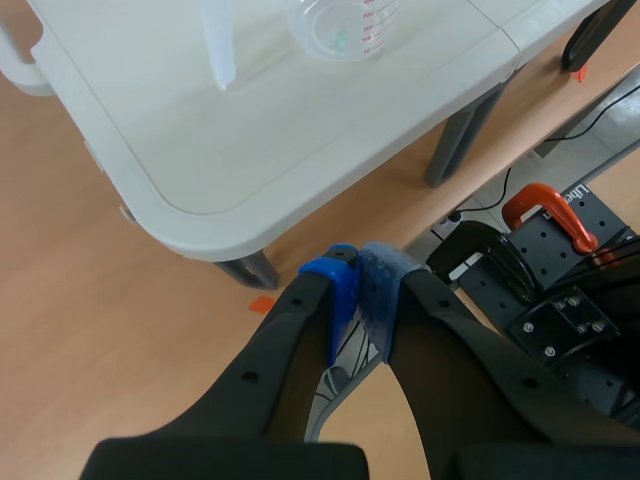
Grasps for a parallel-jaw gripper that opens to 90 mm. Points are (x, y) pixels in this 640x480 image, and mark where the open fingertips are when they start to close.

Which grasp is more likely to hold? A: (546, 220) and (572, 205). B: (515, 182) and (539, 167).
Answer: A

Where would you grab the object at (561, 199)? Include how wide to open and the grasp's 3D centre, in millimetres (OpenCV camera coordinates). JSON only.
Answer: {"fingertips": [[547, 221], [573, 205]], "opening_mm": 35, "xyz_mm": [265, -38, 437]}

